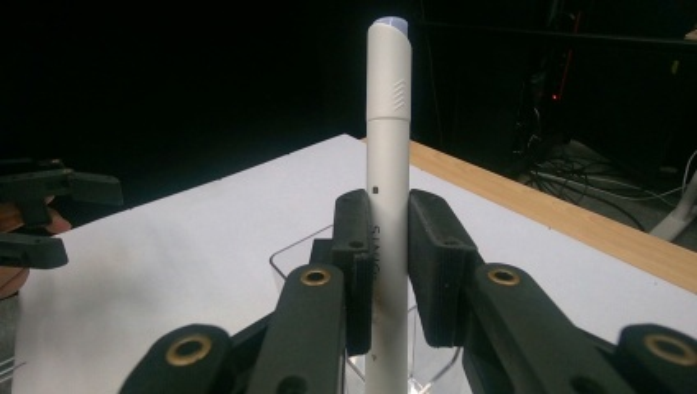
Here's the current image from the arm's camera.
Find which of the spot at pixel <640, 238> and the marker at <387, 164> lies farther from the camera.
The spot at pixel <640, 238>.
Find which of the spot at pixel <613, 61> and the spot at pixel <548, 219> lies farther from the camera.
The spot at pixel <613, 61>.
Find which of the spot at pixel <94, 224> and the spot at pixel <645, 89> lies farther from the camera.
The spot at pixel <645, 89>.
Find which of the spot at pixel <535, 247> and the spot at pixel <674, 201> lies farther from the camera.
The spot at pixel <674, 201>.
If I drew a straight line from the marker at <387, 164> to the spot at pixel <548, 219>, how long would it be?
45.0 centimetres.
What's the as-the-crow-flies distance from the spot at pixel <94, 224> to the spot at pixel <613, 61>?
205.6 centimetres.
